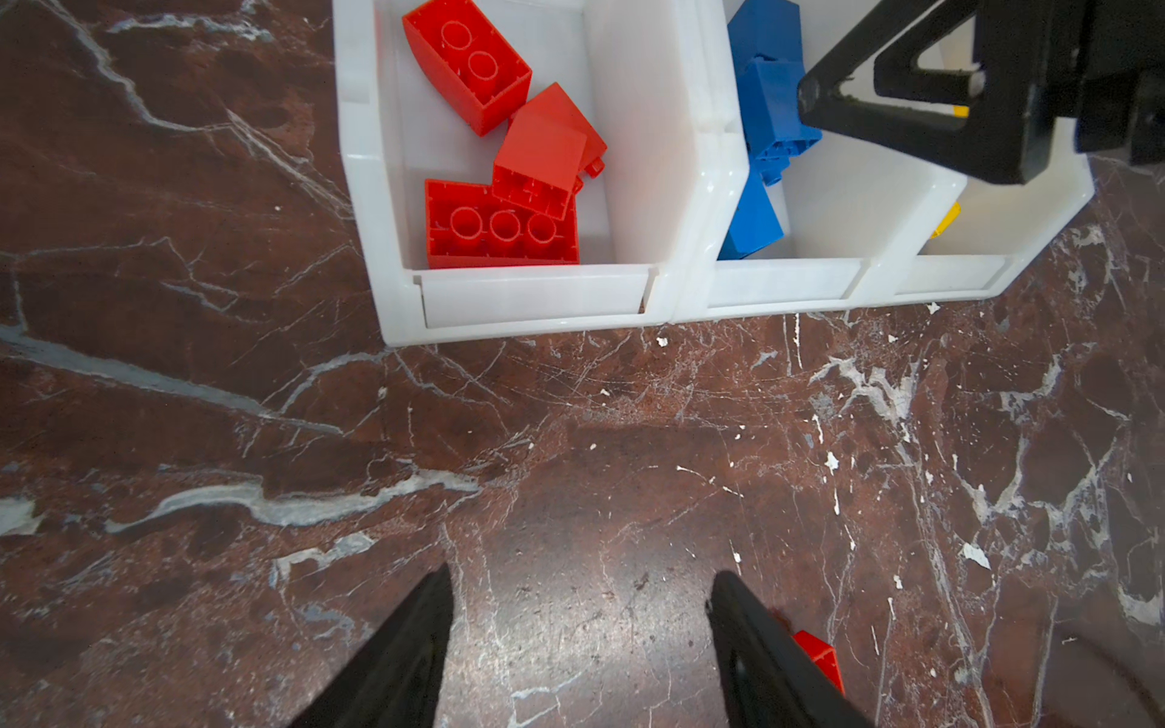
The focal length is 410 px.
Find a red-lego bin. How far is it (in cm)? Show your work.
Pixel: (467, 59)
Edge pixels: (434, 86), (497, 31)
Size in pixels = sqrt((497 - 434)^2 + (86 - 31)^2) = 84 px
Actual size ≈ 3.6 cm
Distance from the camera = focal length * actual size / size in pixels = 410 * 3.6 / 84 = 17.6 cm
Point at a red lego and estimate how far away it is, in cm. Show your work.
Pixel: (540, 155)
Edge pixels: (525, 207), (557, 122)
Size in pixels = sqrt((557 - 525)^2 + (207 - 122)^2) = 91 px
Actual size ≈ 3.9 cm
Distance from the camera = focal length * actual size / size in pixels = 410 * 3.9 / 91 = 17.6 cm
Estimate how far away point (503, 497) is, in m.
0.183
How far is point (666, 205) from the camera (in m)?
0.163
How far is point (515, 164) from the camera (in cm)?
15.8
